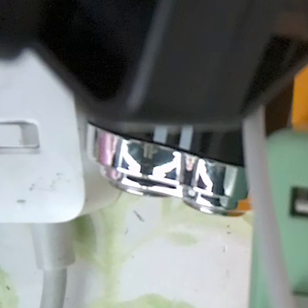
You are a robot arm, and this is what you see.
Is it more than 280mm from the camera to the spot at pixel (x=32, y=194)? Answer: No
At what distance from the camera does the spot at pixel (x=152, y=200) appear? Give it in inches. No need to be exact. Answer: Approximately 7in
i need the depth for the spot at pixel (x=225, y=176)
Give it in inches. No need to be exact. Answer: Approximately 5in
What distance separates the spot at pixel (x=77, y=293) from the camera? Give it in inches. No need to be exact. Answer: Approximately 7in
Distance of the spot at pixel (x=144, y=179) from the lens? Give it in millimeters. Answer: Approximately 135mm
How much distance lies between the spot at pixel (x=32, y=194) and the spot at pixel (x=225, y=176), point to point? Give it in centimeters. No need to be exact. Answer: Approximately 6cm
